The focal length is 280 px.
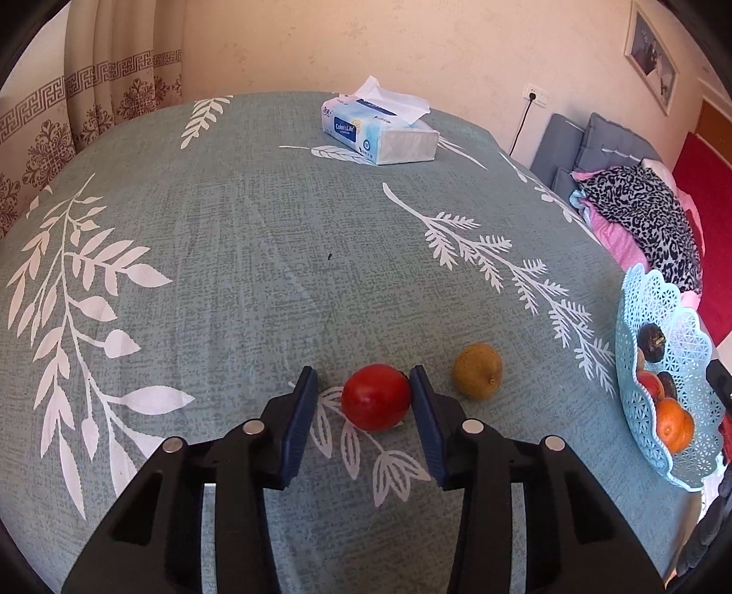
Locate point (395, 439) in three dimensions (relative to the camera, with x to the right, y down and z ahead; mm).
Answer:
(15, 63, 117)

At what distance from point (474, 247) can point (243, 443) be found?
0.210 m

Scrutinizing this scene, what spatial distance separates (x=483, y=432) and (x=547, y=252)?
24.4 centimetres

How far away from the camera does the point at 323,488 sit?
98 mm

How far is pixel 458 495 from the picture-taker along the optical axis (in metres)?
0.102

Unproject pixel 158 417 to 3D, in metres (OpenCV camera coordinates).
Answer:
(-0.097, 0.055, 0.099)

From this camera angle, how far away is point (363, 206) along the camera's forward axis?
0.220m

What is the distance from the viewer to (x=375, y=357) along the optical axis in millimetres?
143

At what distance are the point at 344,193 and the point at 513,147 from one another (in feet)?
4.689

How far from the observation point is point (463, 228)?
0.228 m

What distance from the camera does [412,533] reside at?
9.0 centimetres

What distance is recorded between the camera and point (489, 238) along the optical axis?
8.95 inches

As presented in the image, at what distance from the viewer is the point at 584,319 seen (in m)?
0.191

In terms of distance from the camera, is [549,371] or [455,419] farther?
[549,371]

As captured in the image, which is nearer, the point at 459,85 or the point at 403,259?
the point at 403,259

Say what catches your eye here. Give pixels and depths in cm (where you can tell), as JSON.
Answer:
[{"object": "patterned curtain", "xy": [92, 82]}, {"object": "tissue box", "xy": [379, 133], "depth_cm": 24.3}]

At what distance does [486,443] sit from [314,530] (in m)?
0.078

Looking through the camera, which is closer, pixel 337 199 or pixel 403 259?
pixel 403 259
